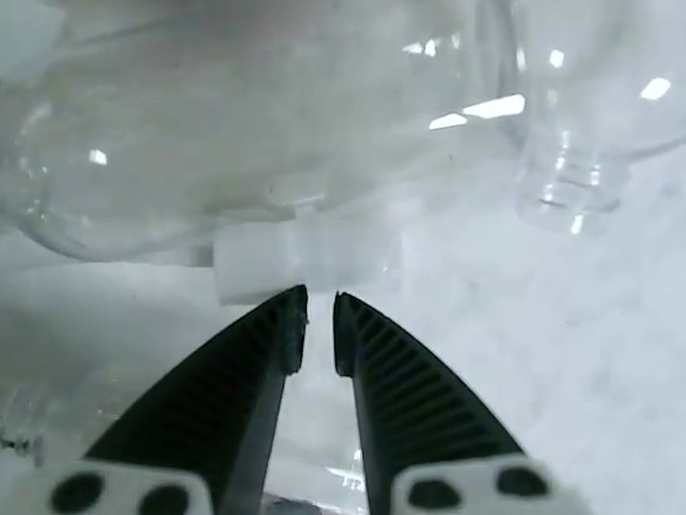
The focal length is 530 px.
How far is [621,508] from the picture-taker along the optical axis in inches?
6.85

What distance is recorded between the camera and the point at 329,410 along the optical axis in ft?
0.538

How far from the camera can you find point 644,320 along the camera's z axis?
5.77 inches

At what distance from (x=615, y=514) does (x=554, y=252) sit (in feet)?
0.323

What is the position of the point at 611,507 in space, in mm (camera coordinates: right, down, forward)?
(87, 80, 174)

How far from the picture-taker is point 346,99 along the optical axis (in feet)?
0.423

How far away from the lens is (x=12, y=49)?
115 millimetres

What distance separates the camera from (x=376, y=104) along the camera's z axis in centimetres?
12.8

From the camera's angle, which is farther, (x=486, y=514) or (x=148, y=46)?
(x=148, y=46)

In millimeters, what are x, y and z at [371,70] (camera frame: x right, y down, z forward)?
(7, -44, 127)

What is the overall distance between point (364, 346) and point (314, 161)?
0.048 metres

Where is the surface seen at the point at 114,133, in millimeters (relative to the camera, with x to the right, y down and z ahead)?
(-57, -31, 134)

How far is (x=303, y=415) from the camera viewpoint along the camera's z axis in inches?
6.48

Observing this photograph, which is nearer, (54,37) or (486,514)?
(486,514)

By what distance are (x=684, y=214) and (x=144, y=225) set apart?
0.141 m

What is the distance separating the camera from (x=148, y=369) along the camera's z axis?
16.0 centimetres

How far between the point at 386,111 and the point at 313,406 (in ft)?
0.292

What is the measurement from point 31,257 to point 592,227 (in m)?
0.151

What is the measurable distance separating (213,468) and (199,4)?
0.101m

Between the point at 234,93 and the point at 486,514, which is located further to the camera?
the point at 234,93

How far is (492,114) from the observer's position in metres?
0.129
